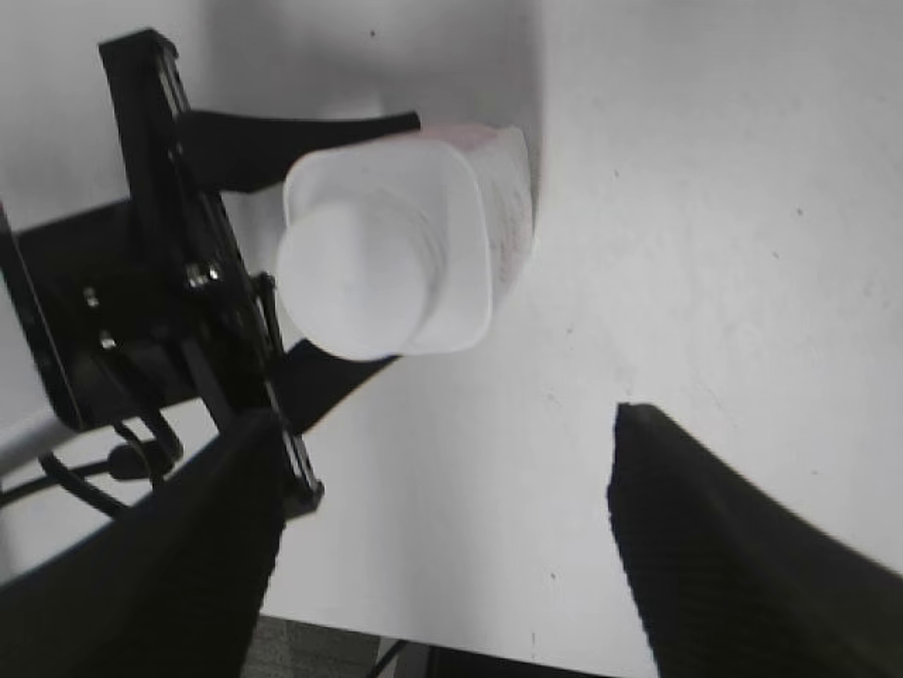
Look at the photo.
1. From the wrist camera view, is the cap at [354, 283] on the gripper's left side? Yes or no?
yes
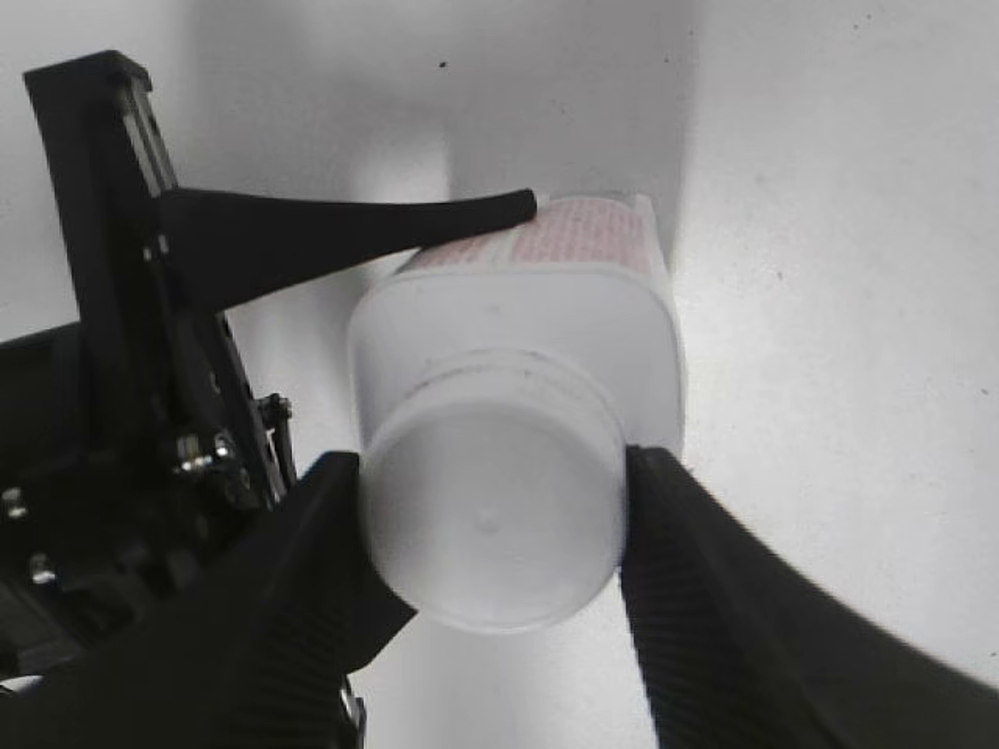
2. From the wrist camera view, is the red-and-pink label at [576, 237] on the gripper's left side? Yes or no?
no
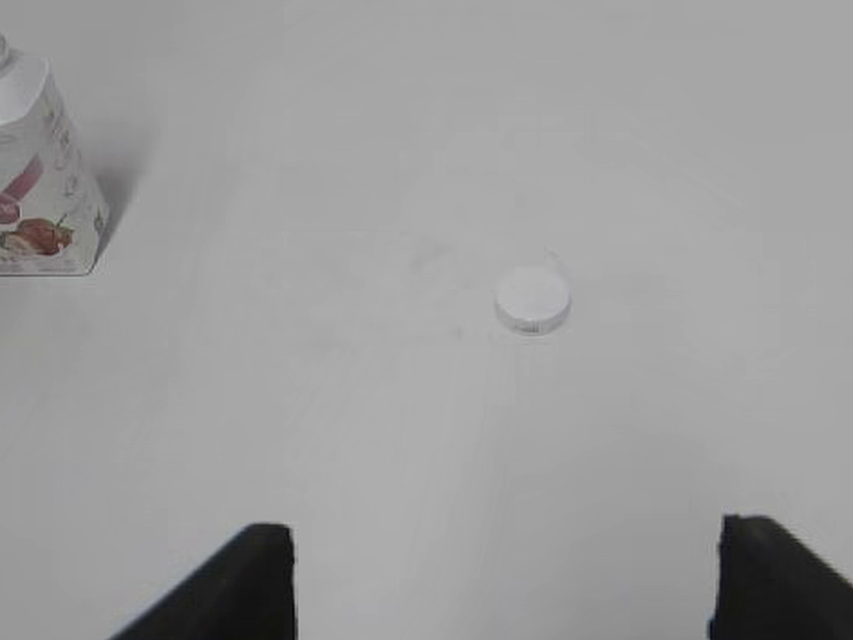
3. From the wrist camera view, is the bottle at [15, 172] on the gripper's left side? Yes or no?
yes
